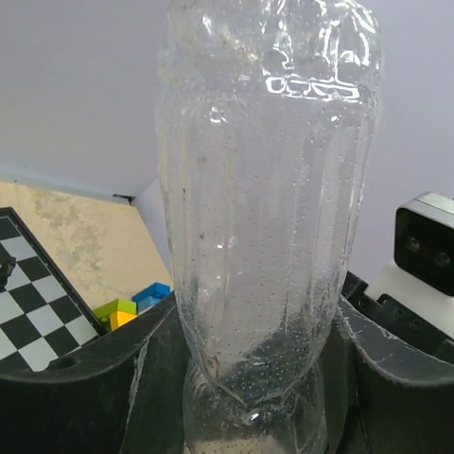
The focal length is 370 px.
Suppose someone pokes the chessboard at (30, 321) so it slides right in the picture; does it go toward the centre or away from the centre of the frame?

toward the centre

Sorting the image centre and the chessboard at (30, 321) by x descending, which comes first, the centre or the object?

the centre

